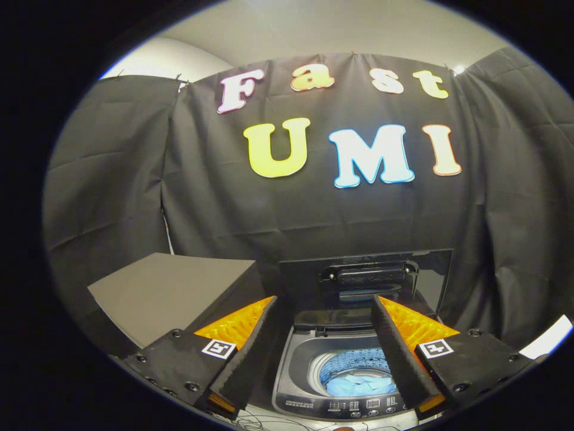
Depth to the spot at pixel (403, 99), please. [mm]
Its depth is about 703 millimetres.

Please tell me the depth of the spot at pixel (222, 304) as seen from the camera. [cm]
That's 28.1 centimetres.

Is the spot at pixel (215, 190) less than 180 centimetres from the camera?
Yes.

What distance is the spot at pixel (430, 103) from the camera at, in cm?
About 66.2 centimetres.

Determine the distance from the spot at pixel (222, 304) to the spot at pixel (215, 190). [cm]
It comes to 77.4 centimetres.

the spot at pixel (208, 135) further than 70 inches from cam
No.

